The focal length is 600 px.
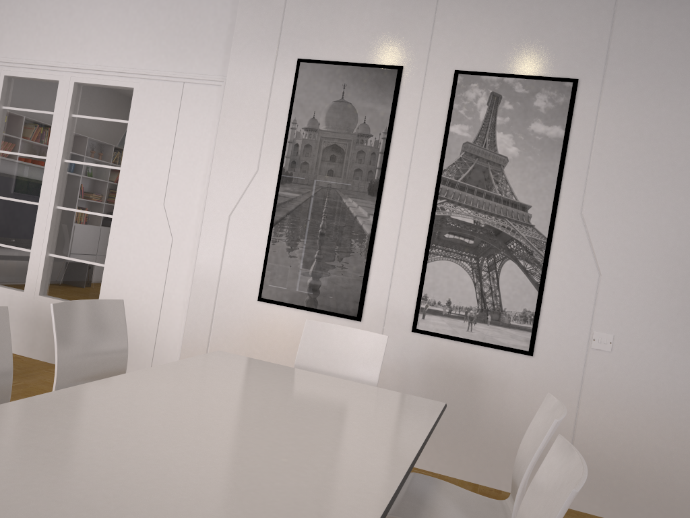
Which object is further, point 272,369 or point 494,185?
point 494,185

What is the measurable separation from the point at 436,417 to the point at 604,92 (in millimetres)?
2428

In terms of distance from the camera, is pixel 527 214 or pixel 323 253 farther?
pixel 323 253

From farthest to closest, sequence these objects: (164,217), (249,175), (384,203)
1. (164,217)
2. (249,175)
3. (384,203)

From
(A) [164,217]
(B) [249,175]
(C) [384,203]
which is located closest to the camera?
(C) [384,203]

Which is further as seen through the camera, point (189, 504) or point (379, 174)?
point (379, 174)

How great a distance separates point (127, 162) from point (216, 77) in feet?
3.36

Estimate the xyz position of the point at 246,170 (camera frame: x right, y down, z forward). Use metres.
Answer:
(-0.72, -0.56, 4.41)

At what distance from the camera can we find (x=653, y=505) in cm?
356

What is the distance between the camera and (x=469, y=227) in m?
3.92

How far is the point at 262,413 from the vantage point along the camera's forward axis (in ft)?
7.11

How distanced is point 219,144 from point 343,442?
3.02 meters

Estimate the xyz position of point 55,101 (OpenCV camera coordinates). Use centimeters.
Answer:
(-251, -126, 518)

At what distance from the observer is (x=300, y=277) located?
424 cm

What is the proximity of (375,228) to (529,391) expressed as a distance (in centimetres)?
145

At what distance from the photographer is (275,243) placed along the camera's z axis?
14.1ft

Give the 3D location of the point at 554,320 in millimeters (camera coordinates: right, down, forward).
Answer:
(1319, 463, 3765)

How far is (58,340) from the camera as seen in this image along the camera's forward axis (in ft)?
8.28

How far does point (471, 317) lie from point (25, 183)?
3.99 m

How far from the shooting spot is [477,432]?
3.86 m

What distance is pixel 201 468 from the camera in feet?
5.21

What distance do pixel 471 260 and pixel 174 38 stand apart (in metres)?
2.97

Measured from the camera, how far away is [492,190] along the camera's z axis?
389cm
